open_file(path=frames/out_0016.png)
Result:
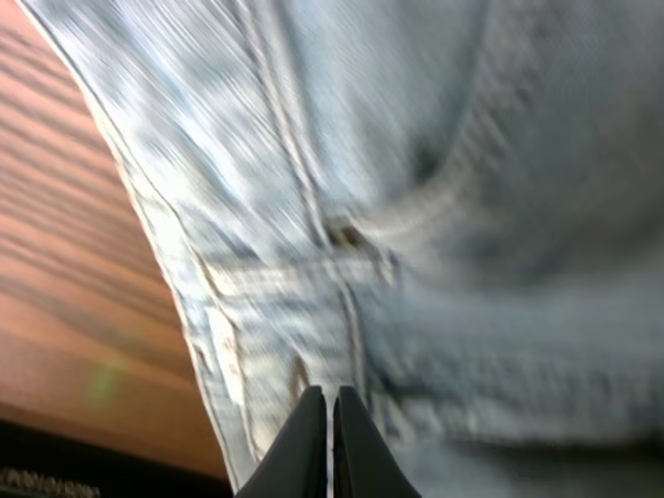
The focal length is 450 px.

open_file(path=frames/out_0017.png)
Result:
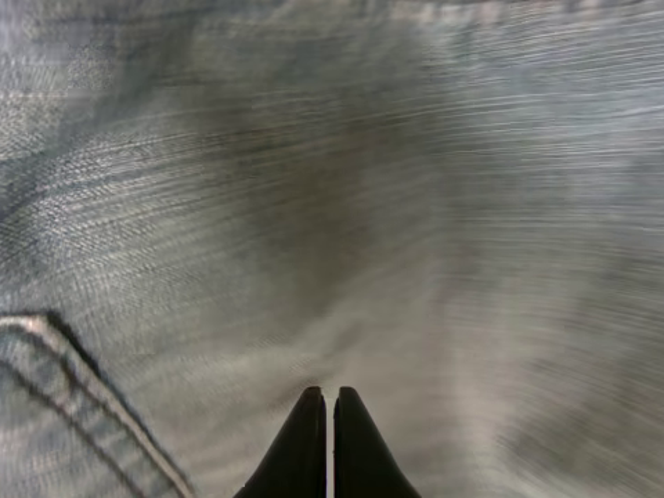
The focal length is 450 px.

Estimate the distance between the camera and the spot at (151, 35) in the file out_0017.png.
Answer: 91 mm
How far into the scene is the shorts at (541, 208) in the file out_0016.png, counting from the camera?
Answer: 109 mm
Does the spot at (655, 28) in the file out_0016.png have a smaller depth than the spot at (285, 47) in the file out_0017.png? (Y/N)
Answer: Y
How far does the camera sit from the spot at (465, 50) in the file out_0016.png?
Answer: 89 mm
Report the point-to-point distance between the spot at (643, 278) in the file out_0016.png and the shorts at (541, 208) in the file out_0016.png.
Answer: 37 mm
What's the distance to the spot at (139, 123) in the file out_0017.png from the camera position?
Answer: 93 mm
